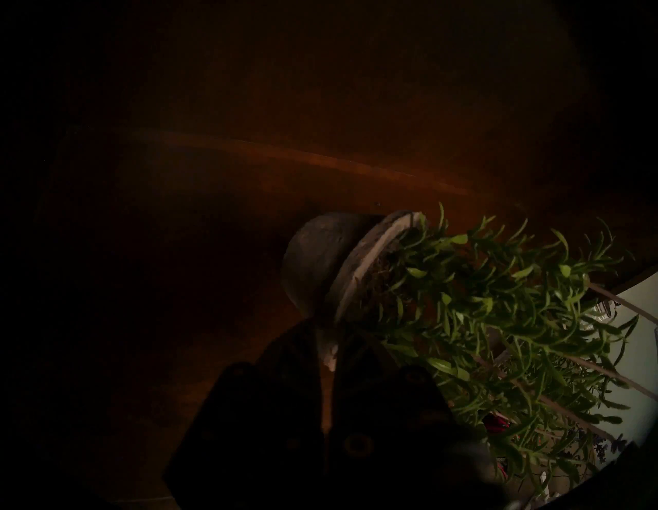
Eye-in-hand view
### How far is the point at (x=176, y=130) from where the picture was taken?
21.3 centimetres

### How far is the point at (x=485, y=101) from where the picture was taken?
26.8 centimetres

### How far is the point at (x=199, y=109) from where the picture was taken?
20.3 centimetres

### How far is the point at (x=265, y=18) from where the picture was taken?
15.2 centimetres

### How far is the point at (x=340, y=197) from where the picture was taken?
28.3 centimetres

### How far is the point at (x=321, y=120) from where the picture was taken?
25.1 centimetres

